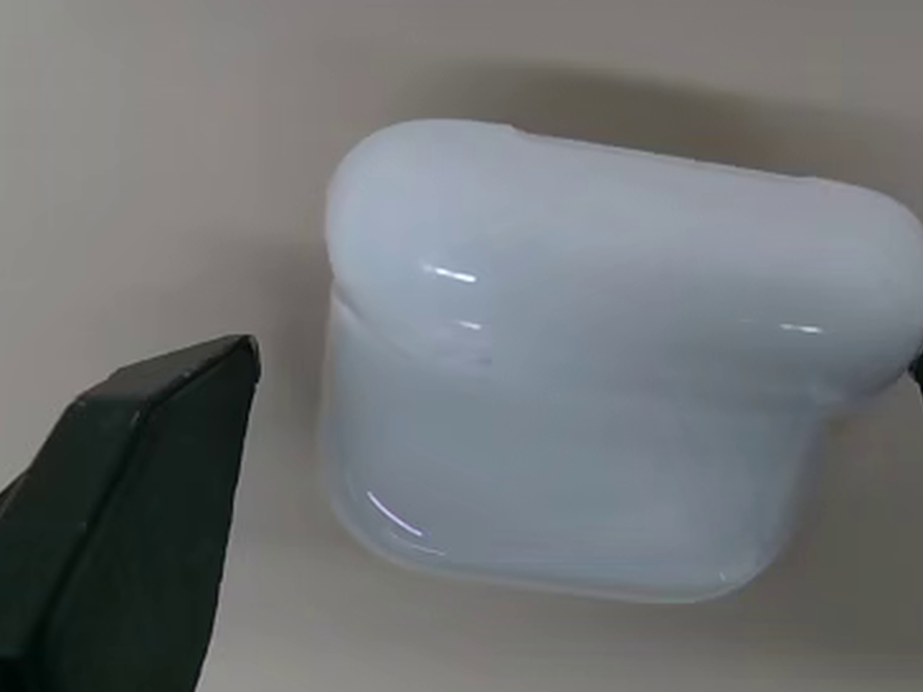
Edge to edge, the glossy white case spans 0.05 m.
The glossy white case appears at a camera distance of 0.09 m.
